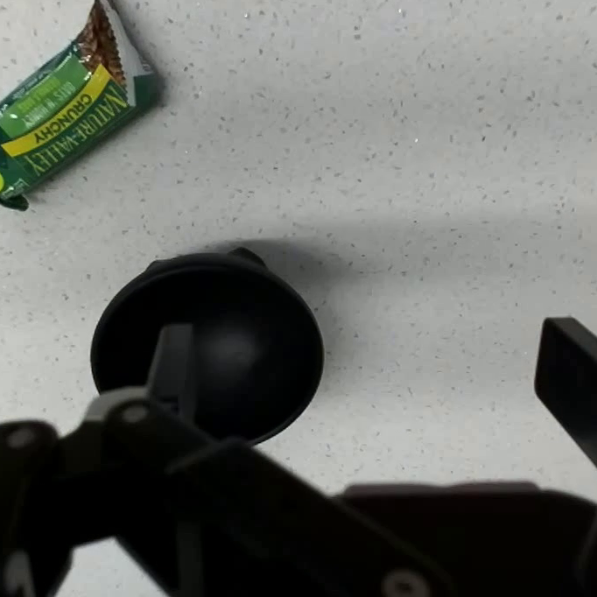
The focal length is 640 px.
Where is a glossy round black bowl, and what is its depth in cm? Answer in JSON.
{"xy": [215, 291], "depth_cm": 34.8}
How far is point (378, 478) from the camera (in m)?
0.467
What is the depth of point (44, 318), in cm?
38.9
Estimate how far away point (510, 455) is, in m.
0.461
